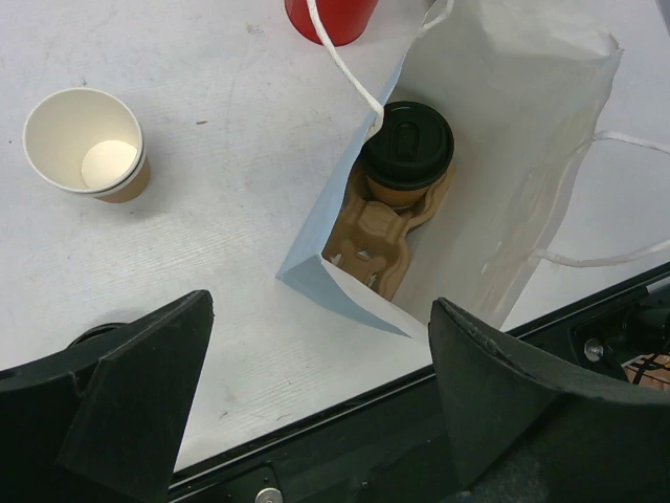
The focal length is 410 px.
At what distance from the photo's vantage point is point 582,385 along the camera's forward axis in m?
0.07

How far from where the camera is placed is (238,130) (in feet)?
1.52

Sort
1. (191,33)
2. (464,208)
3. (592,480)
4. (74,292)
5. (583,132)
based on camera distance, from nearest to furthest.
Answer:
(592,480)
(583,132)
(464,208)
(74,292)
(191,33)

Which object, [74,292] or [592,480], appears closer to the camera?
[592,480]

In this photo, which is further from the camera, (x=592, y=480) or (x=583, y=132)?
(x=583, y=132)

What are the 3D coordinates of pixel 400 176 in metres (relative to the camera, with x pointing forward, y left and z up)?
(0.372, -0.061, 0.072)

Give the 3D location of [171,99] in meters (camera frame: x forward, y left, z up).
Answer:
(0.450, 0.178, 0.173)

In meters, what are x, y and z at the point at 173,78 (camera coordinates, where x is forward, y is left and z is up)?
(0.452, 0.177, 0.197)

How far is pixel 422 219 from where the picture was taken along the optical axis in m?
0.44

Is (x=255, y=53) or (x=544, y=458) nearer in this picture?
(x=544, y=458)

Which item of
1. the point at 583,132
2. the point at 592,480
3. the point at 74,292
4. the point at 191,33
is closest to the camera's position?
the point at 592,480

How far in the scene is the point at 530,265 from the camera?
0.22m

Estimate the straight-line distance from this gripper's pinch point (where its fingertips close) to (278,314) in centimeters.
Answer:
31.4

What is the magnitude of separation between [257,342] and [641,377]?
1.679ft

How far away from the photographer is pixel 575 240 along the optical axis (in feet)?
1.81

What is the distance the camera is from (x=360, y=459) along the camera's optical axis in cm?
46.2

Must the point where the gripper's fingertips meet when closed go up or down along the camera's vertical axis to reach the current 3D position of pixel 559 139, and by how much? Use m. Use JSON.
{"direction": "up", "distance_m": 0.093}

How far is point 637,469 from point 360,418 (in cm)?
44.3

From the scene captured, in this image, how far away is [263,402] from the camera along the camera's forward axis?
17.45 inches

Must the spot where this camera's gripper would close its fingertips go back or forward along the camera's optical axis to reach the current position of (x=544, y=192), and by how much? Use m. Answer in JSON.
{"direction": "forward", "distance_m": 0.104}

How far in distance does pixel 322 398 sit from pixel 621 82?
2.019 ft

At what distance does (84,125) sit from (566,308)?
1.949 ft

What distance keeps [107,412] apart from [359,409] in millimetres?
417

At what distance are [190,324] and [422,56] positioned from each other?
0.30 metres

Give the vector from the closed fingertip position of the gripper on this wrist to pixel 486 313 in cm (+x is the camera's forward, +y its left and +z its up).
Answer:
(8.4, -9.2, -1.6)

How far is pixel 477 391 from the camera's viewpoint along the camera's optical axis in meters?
0.10

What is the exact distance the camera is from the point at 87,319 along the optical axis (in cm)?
41.1
